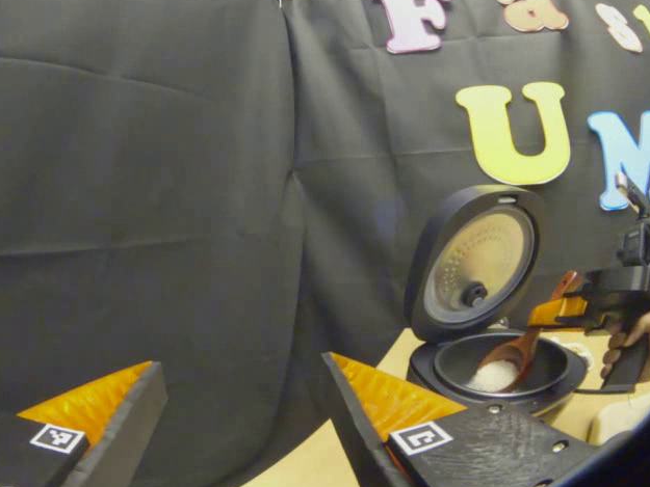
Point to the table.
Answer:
(297, 483)

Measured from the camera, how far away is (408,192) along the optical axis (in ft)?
3.308

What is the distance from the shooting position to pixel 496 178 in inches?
34.87

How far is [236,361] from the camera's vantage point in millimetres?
875

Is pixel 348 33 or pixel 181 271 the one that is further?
pixel 348 33

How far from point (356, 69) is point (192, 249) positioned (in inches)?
34.95

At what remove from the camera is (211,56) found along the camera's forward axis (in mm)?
774

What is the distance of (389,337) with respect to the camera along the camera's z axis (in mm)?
1082

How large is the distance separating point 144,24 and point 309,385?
1.437 meters

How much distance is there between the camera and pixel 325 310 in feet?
3.783

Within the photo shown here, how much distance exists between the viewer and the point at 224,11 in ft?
2.658

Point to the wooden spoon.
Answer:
(512, 352)

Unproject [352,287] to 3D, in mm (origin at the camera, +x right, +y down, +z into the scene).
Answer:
(94, 167, 1108)

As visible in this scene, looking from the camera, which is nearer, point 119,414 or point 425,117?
point 119,414

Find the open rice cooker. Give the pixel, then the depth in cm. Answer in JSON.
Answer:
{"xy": [494, 306], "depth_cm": 53.1}

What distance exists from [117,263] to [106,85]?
44.6 centimetres

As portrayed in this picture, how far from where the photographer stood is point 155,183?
65.2 cm

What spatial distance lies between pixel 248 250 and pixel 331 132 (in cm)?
53.5

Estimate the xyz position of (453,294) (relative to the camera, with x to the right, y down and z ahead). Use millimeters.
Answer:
(223, 103, 535)

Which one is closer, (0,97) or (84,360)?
(0,97)
